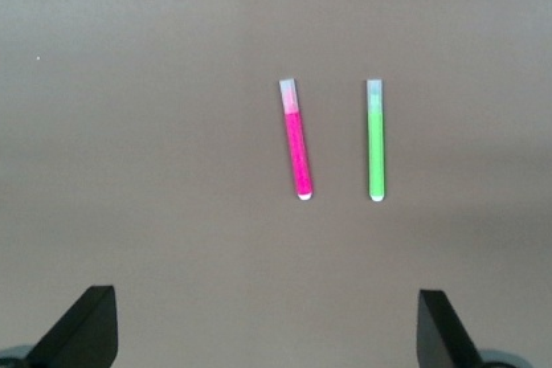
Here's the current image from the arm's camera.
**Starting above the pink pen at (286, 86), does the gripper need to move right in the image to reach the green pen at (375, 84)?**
yes

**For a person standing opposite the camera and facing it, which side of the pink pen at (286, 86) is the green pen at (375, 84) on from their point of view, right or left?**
left

